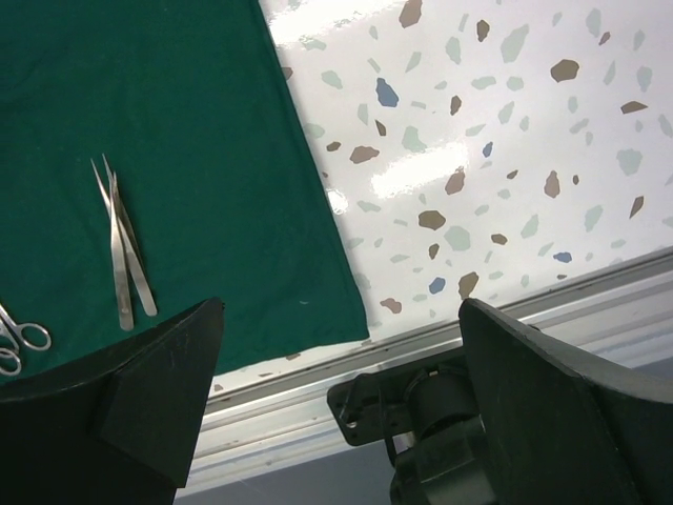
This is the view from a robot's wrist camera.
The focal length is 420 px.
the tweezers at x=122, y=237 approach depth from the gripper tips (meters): 0.131
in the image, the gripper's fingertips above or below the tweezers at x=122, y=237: below
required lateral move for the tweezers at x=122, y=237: left
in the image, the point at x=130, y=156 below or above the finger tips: above
